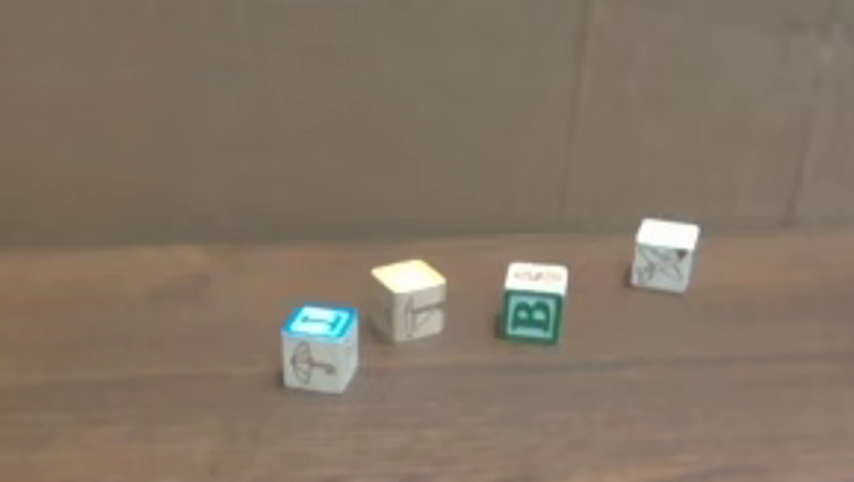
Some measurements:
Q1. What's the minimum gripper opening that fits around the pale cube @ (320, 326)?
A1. Around 0.036 m

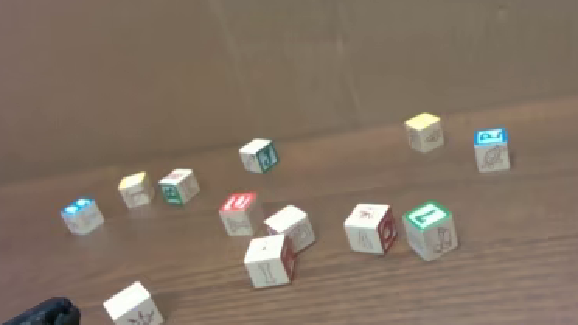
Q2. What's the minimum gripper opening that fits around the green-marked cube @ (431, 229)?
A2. Around 0.039 m

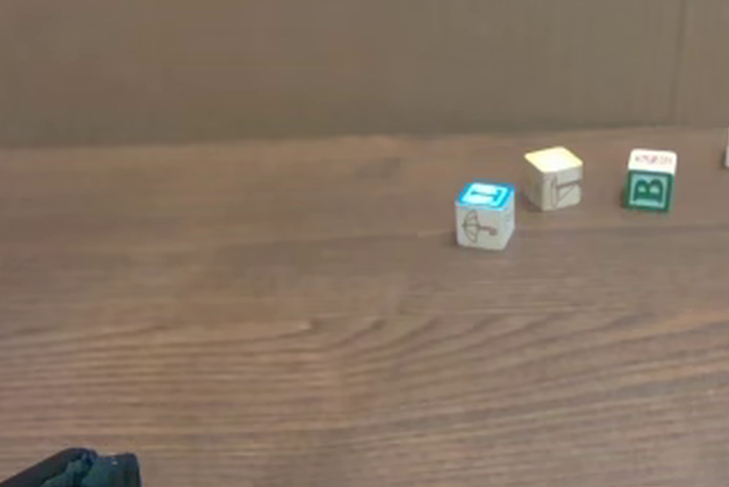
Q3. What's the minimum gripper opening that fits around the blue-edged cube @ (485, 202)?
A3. Around 0.035 m

